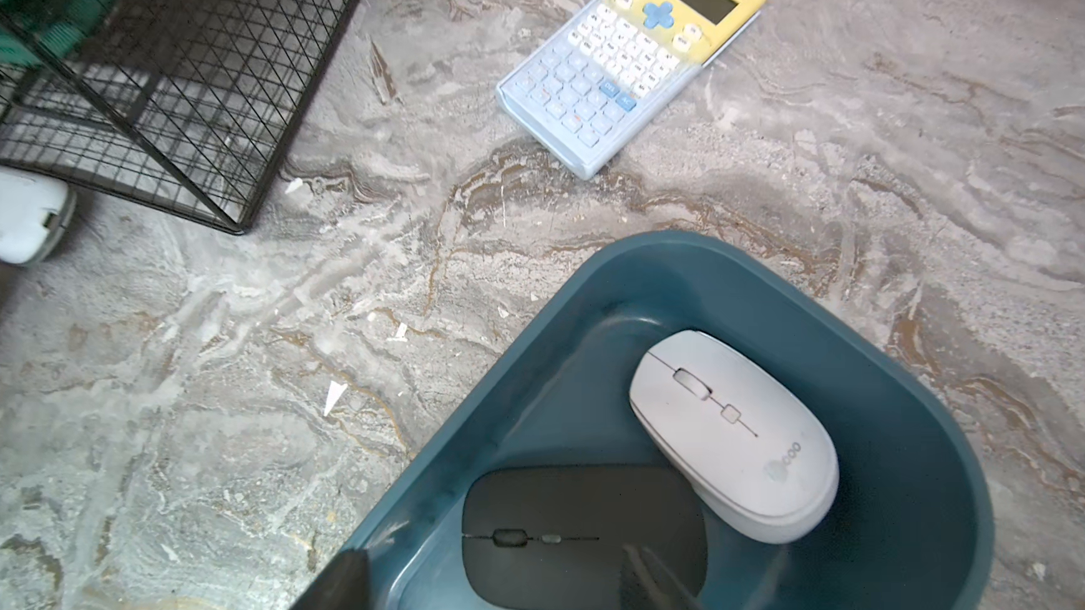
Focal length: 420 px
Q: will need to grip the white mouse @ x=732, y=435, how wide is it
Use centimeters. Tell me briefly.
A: Width-wise, the white mouse @ x=732, y=435 comes in at 6.1 cm.
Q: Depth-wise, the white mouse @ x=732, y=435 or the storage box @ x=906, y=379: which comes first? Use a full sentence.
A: Looking at the white mouse @ x=732, y=435 and the storage box @ x=906, y=379, the camera sits closer to the storage box.
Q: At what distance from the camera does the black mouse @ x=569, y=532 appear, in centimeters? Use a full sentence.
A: Measured from the camera, the black mouse @ x=569, y=532 is 18.4 cm away.
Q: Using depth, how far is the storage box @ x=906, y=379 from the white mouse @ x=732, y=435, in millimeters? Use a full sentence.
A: The white mouse @ x=732, y=435 lies at a distance from the storage box @ x=906, y=379 of about 63 mm.
